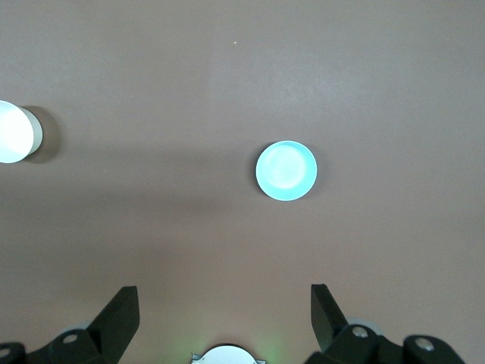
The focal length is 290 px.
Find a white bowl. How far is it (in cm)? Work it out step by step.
Position in the image: (15, 130)
Edge pixels: (21, 107), (21, 159)
Apparent size = 159 - 107 = 52 px
Actual size ~ 10.1 cm
Depth = focal length * actual size / apparent size = 290 * 10.1 / 52 = 56.3 cm
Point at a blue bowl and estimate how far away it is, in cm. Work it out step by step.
Position in the image: (286, 171)
Edge pixels: (255, 171), (317, 171)
Apparent size = 317 - 255 = 62 px
Actual size ~ 12.3 cm
Depth = focal length * actual size / apparent size = 290 * 12.3 / 62 = 57.5 cm
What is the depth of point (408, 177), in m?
0.613
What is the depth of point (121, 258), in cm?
67.2
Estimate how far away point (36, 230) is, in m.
0.660
